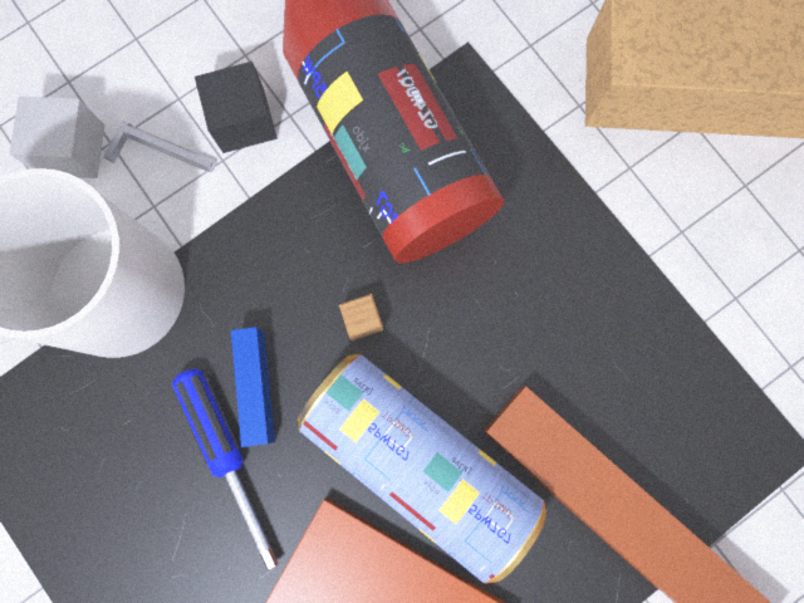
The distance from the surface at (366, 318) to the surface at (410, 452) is 3 inches.
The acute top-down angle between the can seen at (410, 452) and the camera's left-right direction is 38°.
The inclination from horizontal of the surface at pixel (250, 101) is 0°.
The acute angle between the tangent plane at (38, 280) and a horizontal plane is 90°.
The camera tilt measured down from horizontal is 80°.
